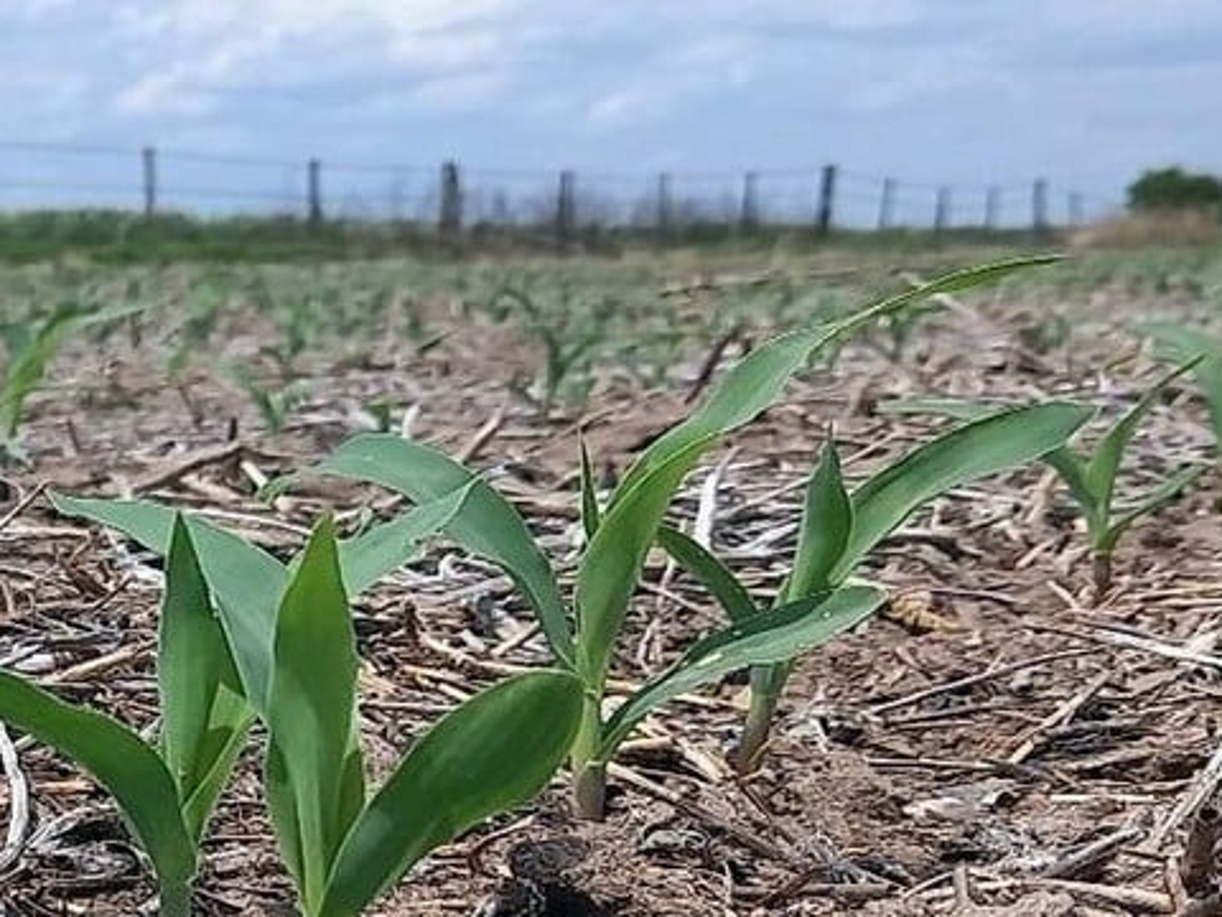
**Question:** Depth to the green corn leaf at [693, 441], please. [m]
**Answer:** around 0.767 m

